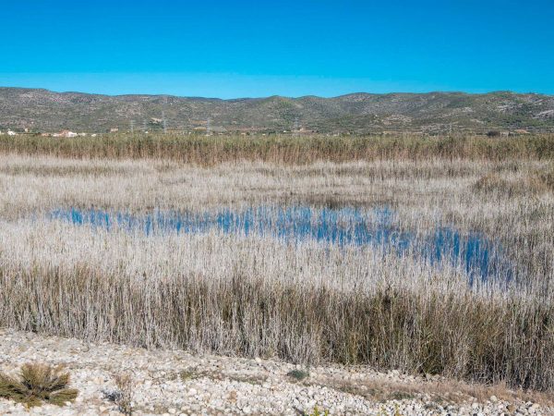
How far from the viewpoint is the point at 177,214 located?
1438cm

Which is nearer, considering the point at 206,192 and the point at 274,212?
the point at 274,212

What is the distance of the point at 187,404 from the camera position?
445 cm

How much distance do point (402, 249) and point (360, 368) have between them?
4.65 metres

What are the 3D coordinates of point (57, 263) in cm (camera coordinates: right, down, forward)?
(-339, 85, 789)

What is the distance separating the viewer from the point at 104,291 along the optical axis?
7051mm

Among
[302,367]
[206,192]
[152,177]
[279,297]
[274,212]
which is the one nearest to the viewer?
[302,367]

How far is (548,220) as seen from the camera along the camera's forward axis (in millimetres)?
11531

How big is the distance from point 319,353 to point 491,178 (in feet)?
47.2

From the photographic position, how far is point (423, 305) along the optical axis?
6.45 m

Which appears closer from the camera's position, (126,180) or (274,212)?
(274,212)

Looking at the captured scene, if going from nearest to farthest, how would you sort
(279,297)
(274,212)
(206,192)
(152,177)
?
(279,297) → (274,212) → (206,192) → (152,177)

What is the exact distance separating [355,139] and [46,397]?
1031 inches

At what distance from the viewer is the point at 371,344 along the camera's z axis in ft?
20.0

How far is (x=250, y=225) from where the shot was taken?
13.1 metres

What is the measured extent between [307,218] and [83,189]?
8.49 metres

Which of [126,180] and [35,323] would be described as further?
[126,180]

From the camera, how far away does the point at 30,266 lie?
7848mm

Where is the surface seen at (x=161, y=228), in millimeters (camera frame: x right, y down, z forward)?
(-2677, 480, 11789)

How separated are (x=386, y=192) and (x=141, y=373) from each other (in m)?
14.2

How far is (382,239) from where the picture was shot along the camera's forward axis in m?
9.70

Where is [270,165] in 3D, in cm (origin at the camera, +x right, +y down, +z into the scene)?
(-35, -217, 2581)

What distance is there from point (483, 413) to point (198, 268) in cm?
443
